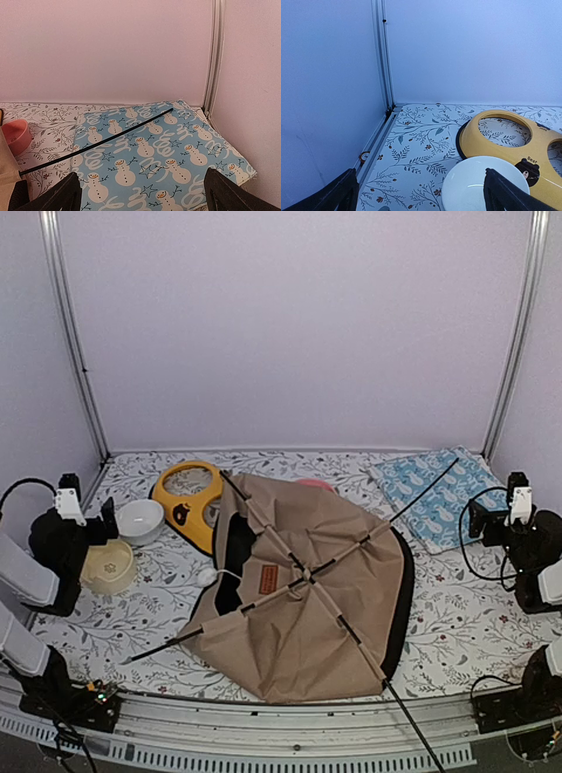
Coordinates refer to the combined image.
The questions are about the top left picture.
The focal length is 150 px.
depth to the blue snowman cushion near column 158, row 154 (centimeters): 28.6
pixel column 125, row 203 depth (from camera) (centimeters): 19.1
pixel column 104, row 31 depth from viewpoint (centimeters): 42.3
